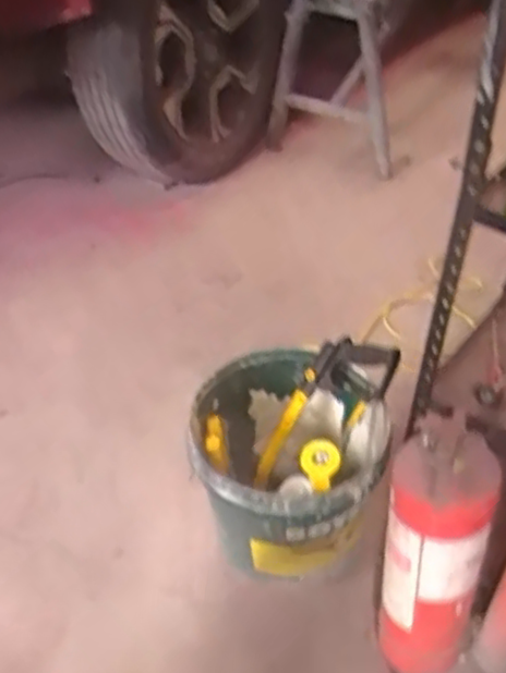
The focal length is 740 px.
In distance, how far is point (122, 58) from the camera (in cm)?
207.5

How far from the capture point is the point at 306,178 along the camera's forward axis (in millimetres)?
2276

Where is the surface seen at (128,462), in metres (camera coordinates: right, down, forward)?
(-0.246, 0.252, 1.451)

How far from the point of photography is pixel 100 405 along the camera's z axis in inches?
61.71

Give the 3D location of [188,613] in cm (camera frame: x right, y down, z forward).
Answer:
(-11.3, 47.7, 121.9)

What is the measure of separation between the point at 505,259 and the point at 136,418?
3.422 ft

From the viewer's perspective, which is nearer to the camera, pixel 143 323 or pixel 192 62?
pixel 143 323

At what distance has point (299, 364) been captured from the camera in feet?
3.937

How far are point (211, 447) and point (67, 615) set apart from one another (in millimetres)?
404

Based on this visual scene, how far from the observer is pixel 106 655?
3.854 feet

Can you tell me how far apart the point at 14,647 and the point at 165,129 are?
1453 mm

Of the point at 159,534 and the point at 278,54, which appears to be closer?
the point at 159,534

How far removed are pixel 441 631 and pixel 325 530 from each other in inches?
8.84

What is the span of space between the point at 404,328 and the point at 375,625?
862 millimetres

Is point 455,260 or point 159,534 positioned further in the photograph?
point 159,534

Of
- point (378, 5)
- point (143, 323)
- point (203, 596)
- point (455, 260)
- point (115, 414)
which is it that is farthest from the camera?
point (378, 5)

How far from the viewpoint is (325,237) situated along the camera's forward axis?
2.130 m

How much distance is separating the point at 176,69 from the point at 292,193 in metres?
0.450

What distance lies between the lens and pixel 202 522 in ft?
4.367

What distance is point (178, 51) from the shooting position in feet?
6.905

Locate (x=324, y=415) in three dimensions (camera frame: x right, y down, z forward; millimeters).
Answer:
(121, 136, 1241)

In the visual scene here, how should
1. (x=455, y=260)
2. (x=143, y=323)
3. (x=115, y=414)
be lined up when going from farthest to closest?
1. (x=143, y=323)
2. (x=115, y=414)
3. (x=455, y=260)

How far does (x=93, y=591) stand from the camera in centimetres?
124.8
